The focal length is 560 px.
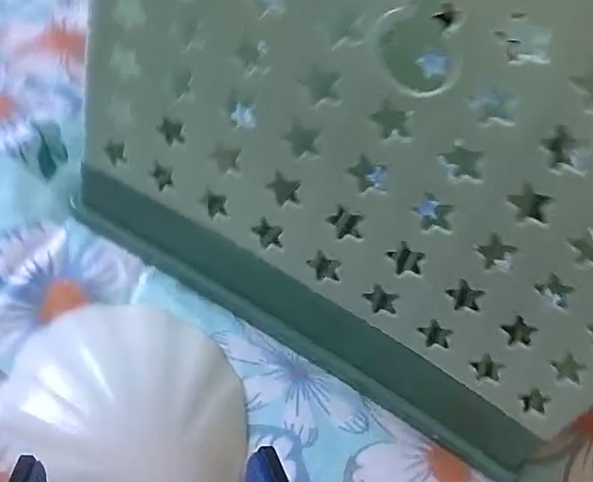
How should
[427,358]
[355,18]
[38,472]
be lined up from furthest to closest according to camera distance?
[427,358] > [355,18] > [38,472]

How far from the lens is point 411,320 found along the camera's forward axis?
6.12 inches

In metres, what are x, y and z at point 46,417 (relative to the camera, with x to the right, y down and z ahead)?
(-0.064, 0.046, 0.130)

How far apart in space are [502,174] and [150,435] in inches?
4.17

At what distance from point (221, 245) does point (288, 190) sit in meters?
0.03

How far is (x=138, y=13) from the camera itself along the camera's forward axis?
137 millimetres

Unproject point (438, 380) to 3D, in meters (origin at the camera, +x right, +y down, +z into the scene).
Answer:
(0.044, 0.039, 0.161)

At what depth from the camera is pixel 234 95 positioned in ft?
0.46

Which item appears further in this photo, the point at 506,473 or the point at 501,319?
the point at 506,473

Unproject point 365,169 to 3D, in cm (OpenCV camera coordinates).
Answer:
(1.7, -1.8, 13.8)

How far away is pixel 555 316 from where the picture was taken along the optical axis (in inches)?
5.29

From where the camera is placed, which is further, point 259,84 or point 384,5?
point 259,84

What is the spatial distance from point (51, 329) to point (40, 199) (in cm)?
5.9

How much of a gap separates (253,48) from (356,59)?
2.6 cm

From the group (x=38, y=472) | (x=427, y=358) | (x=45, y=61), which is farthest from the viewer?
(x=45, y=61)

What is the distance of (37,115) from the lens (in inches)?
8.32

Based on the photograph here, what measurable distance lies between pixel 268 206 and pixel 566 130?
3.26 inches

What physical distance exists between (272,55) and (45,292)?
0.10m

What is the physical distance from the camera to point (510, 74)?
0.358 feet

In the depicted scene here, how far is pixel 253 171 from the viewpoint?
5.99 inches

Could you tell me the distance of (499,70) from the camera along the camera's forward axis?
11.0 centimetres

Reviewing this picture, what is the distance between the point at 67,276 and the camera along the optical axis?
0.551 feet

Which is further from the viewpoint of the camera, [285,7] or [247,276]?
[247,276]
